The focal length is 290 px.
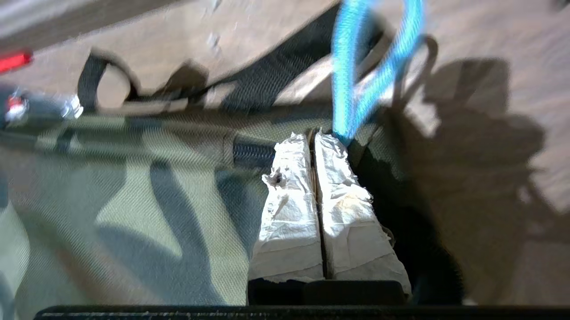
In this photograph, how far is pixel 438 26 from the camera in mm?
224

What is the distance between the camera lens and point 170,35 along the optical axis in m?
0.322

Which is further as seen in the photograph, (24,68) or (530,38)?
(24,68)

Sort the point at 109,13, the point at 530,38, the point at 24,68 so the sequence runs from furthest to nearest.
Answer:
the point at 24,68 > the point at 109,13 > the point at 530,38

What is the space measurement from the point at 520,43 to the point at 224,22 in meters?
0.260

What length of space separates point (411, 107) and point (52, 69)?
1.539ft

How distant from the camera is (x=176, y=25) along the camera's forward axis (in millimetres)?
317

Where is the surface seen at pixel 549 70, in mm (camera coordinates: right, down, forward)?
(195, -68, 211)

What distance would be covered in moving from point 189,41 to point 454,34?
10.08 inches

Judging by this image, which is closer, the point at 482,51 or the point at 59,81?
the point at 482,51

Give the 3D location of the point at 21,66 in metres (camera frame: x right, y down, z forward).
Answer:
(-0.390, -0.140, 0.418)

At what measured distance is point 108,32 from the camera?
0.355 metres

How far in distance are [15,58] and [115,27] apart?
0.199 meters

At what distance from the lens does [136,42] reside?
1.120 ft

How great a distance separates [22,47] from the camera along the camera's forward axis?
0.405 m

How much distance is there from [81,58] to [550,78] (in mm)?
502

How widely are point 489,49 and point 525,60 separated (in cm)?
2.6

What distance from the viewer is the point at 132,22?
1.110 feet

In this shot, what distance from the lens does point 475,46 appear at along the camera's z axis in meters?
0.218

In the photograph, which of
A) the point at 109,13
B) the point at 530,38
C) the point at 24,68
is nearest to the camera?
the point at 530,38

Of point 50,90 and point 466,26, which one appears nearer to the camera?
point 466,26

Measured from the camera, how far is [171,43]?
1.056ft

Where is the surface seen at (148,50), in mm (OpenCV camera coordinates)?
(-161, -129, 335)
